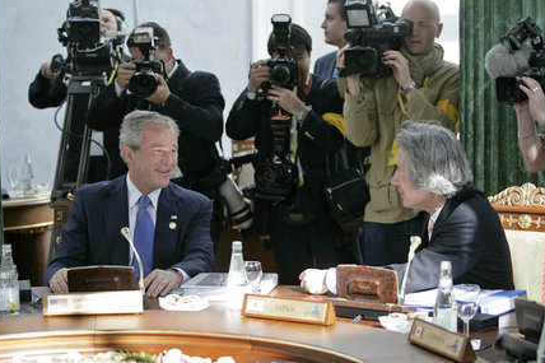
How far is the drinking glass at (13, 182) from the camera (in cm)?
564.8
